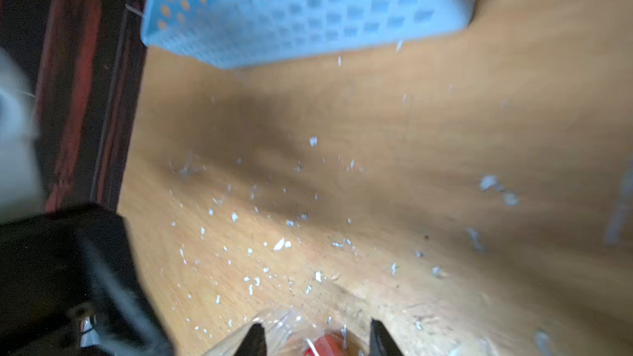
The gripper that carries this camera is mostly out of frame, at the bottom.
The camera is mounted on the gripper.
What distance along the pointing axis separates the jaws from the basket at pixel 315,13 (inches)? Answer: 4.8 in
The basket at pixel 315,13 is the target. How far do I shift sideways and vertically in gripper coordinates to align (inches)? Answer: 0.2 in right and 3.9 in up
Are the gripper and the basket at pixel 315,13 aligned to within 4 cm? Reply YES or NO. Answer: NO
